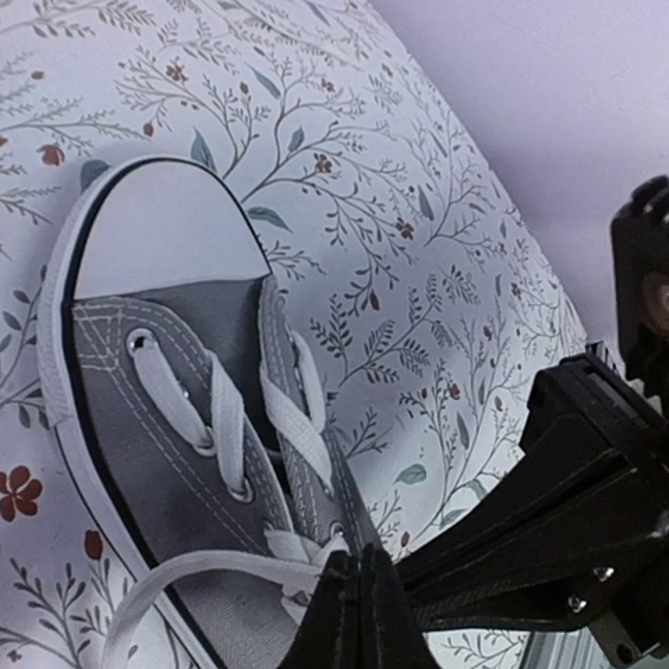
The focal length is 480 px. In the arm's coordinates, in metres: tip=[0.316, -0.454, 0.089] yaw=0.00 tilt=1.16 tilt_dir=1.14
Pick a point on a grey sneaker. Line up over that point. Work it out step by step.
Grey sneaker: at (184, 393)
Where the gripper would land: (291, 569)
Offset right in the picture ≈ -0.030 m
Offset up in the picture ≈ 0.043 m
Picture right, in the arm's axes = (cos(yaw), sin(yaw)) = (cos(0.00), sin(0.00)) = (1.000, 0.000)
Picture up, in the arm's axes = (-sin(yaw), cos(yaw)) = (0.000, 1.000)
Move = offset right × picture right + offset up × picture up = -0.030 × (1.000, 0.000) + 0.043 × (0.000, 1.000) = (-0.030, 0.043) m
Target = tip + move = (0.316, -0.454) + (-0.030, 0.043) = (0.286, -0.411) m
Length of the move = √((-0.030)² + 0.043²) = 0.052 m
Lined up already (within 0.02 m)? 0.052 ≥ 0.02, so no
